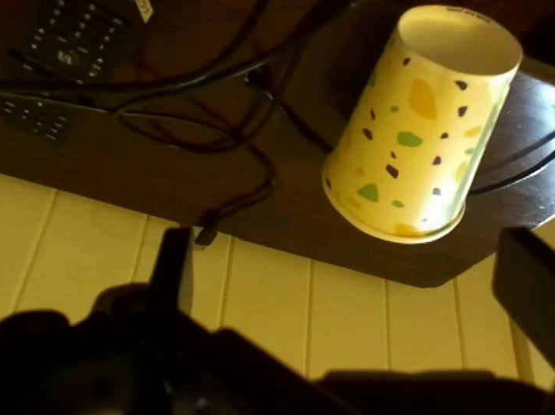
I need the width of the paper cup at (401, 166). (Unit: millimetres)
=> ~67 millimetres
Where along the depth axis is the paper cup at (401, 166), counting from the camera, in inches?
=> ~11.5 inches
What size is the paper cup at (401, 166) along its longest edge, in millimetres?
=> ~129 millimetres
